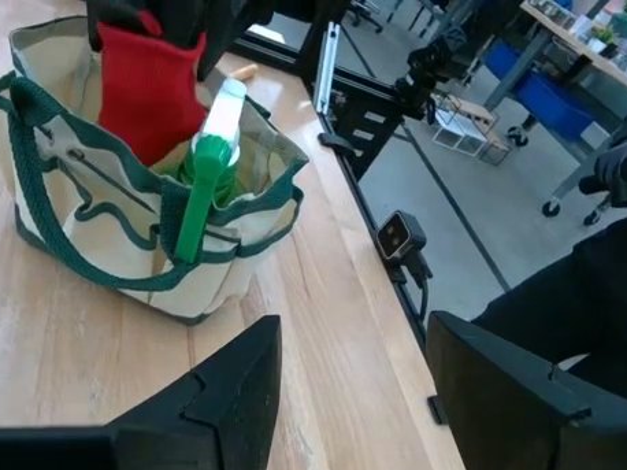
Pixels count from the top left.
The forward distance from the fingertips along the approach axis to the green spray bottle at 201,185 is 10.8 centimetres.
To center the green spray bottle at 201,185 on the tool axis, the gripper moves 6.1 centimetres left and 1.3 centimetres up.
